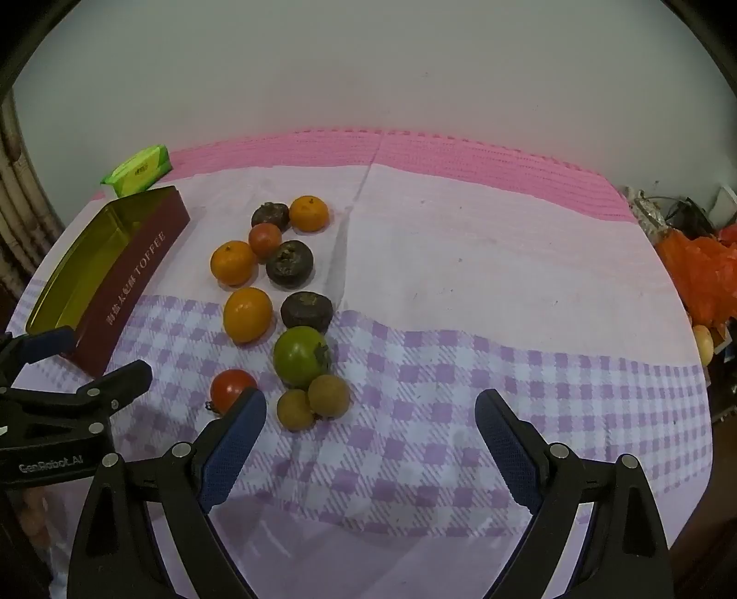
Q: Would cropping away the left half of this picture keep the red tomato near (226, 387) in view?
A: No
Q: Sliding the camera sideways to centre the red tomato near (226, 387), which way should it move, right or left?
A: Left
